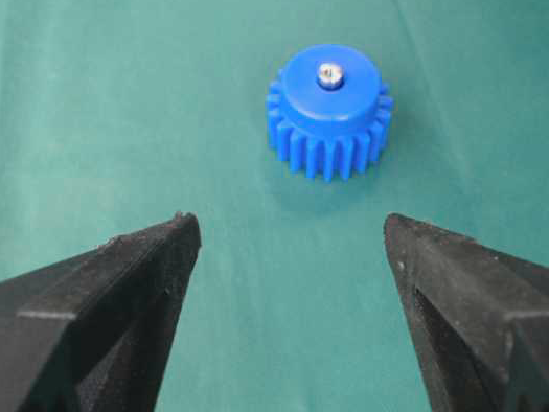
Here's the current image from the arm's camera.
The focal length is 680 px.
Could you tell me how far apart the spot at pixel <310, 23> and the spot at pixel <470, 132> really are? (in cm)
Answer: ~11.9 centimeters
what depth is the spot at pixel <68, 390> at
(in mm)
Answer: It's roughly 88 millimeters from the lens.
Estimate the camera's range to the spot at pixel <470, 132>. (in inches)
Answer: Looks like 14.6 inches.
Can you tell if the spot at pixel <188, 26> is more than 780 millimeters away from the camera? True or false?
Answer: False
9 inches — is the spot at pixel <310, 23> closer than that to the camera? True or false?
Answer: False
